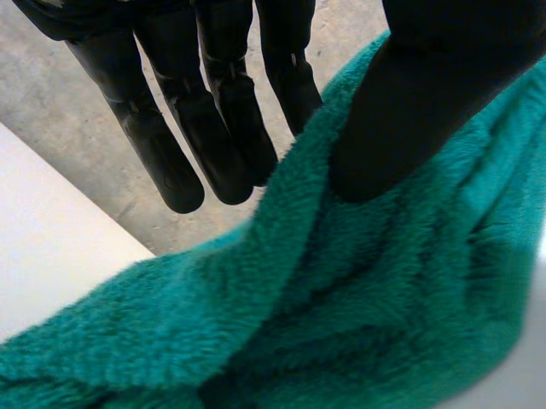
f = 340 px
### From the viewpoint of this shot, is the surface at (x=14, y=282) under 37 centimeters away?
Yep.

### As seen in the photo, which lies farther from the camera: the surface at (x=4, y=319) or the surface at (x=7, y=120)?
The surface at (x=7, y=120).

### How far does the camera sit from the surface at (x=101, y=177) in cm?
Approximately 43.1 centimeters.

### Is it the case that the surface at (x=7, y=301) lies farther from the camera than the surface at (x=110, y=175)?
Nope.

### Can you tell how far the surface at (x=20, y=102) is from the camera in cm?
Approximately 40.5 centimeters.

### The surface at (x=110, y=175) to the surface at (x=14, y=282), how far in cm?
Approximately 23.1 centimeters.

